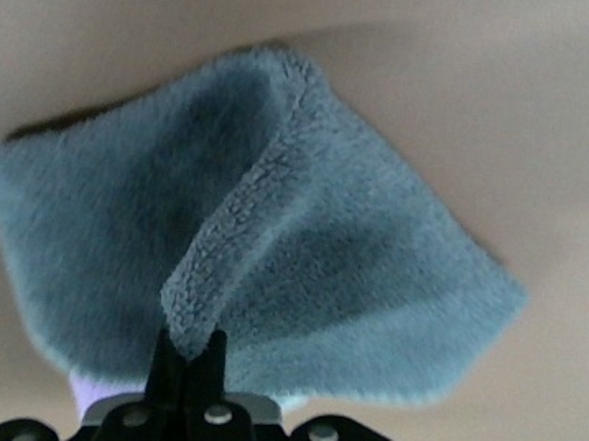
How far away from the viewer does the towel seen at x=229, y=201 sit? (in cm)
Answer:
15.3
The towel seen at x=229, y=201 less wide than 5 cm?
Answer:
No.
